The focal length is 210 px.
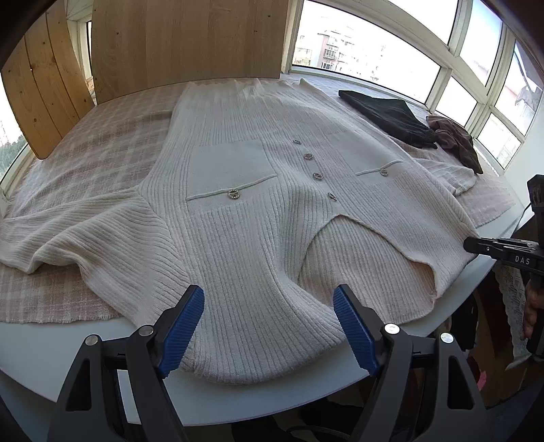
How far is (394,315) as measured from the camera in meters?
0.150

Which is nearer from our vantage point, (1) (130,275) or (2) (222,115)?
(1) (130,275)

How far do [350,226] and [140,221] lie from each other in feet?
0.639

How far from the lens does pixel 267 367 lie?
0.117 meters

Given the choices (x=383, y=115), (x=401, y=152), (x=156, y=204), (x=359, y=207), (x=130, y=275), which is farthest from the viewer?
(x=383, y=115)

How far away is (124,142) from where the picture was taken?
248 mm

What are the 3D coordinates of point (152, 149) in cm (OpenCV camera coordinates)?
(-15.7, -10.7, 24.0)

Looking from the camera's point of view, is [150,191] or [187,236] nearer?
[187,236]

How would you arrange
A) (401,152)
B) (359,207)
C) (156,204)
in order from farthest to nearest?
(401,152) > (359,207) > (156,204)

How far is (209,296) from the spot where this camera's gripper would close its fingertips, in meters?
0.045

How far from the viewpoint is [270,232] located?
175mm

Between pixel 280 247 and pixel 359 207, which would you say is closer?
pixel 280 247

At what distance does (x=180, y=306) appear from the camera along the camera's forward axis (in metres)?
0.086

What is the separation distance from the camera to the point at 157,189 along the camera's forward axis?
0.189m

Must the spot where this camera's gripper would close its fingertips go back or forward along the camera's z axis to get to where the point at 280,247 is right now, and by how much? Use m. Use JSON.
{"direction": "forward", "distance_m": 0.040}

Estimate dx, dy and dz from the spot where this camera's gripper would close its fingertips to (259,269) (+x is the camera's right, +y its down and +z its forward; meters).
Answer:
(-0.006, -0.004, 0.026)

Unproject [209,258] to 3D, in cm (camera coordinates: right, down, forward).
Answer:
(-4.5, 2.3, 15.6)

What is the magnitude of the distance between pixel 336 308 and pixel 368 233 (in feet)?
0.358

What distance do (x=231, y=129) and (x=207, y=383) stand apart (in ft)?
0.954

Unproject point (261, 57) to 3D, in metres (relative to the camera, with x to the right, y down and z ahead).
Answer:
(-0.020, -0.472, 0.444)

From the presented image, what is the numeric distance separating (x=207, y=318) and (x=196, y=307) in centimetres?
3.9

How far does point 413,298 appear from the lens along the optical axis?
6.21 inches

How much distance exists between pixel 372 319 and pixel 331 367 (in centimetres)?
8.3

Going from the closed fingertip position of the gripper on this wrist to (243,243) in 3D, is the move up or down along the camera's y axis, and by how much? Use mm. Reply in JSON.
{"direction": "up", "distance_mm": 23}

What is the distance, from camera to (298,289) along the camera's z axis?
0.154 m

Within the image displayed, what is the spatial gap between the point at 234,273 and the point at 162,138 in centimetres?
22.9

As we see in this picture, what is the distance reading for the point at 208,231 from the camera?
0.556 ft
